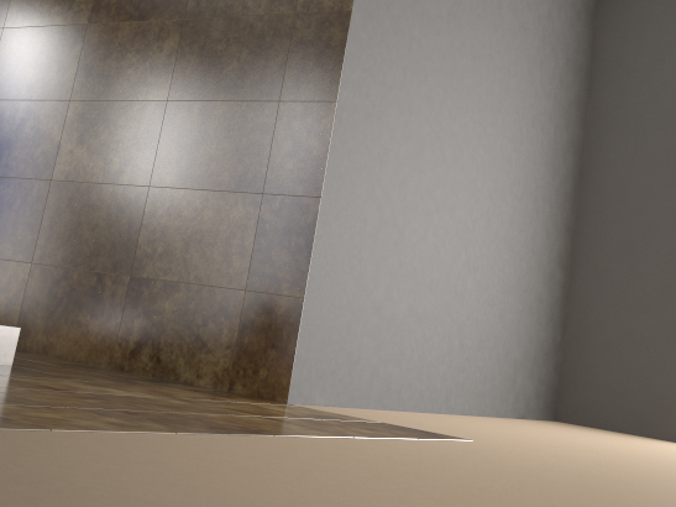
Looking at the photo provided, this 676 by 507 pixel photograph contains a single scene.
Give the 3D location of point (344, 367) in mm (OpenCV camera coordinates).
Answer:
(27, 409, 4097)

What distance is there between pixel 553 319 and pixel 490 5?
67.8 inches

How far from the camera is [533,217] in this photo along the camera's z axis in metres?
5.36

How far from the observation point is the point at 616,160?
18.8 feet

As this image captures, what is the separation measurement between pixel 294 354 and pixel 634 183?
2.59 m

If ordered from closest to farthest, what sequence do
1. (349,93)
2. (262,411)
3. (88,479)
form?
(88,479)
(262,411)
(349,93)

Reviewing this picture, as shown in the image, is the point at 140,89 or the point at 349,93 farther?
the point at 140,89

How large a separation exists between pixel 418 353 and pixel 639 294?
1608 mm

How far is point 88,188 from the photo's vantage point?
457 centimetres

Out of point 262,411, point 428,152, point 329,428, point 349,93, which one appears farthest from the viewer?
point 428,152

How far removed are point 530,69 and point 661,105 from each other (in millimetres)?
874

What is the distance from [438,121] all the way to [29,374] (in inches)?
78.0

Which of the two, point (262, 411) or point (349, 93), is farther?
point (349, 93)

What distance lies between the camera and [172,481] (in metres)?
1.66

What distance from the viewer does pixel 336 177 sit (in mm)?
3951

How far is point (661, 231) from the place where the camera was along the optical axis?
553 cm

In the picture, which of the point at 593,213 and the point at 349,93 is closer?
the point at 349,93

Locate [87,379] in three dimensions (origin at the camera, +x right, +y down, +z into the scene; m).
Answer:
(-0.79, 0.38, 3.56)

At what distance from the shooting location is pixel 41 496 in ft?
4.53

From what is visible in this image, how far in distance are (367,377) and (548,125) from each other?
1905mm

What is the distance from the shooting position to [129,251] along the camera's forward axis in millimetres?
4375

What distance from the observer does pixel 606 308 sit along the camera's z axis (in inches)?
222

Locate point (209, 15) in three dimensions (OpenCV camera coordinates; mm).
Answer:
(-534, -977, 4352)
